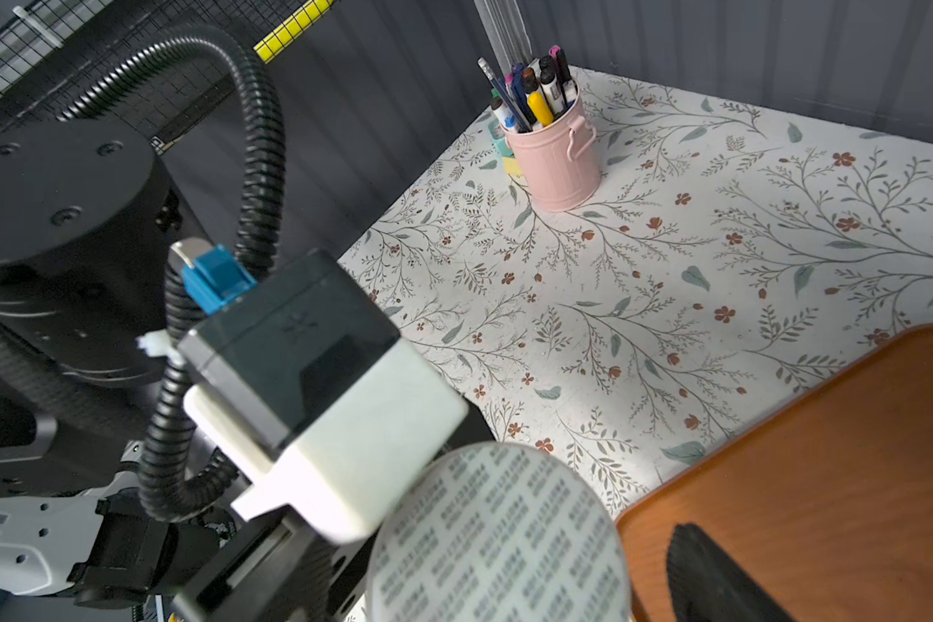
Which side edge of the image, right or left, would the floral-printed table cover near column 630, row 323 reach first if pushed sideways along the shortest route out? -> right
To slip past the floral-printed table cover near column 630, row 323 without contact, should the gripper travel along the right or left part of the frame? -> left
